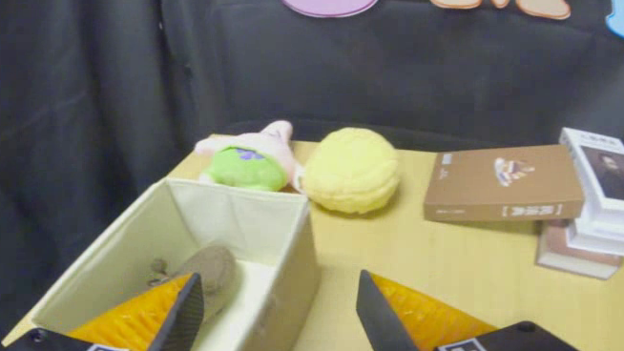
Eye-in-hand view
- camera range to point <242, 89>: 0.863 m.
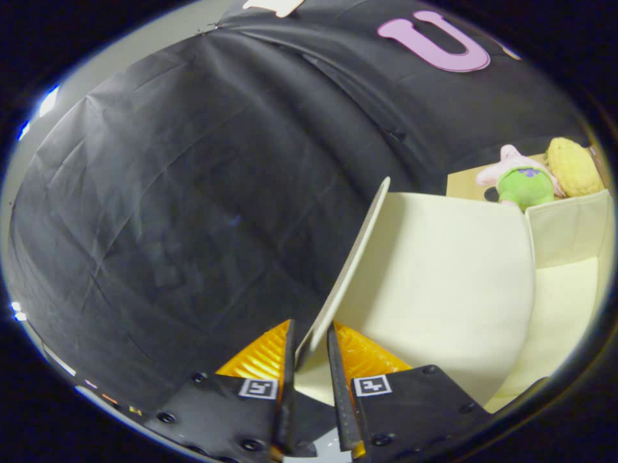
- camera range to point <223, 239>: 0.501 m.
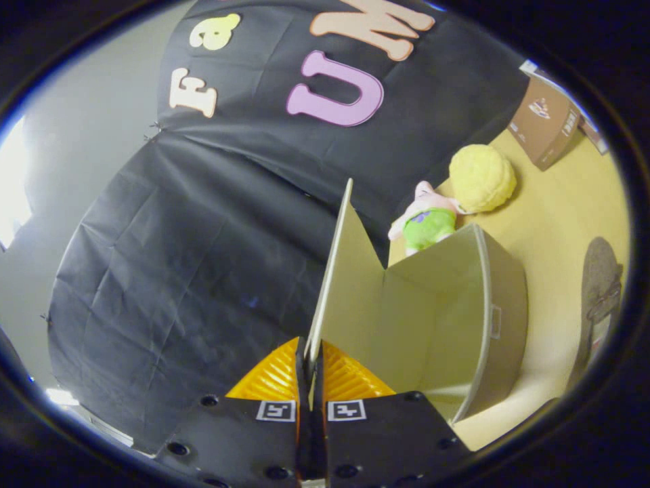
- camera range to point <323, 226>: 0.922 m.
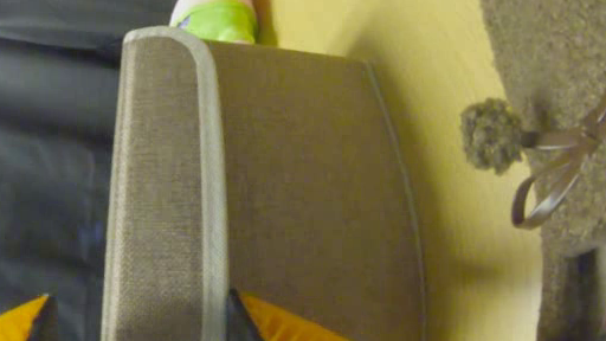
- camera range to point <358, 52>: 0.301 m.
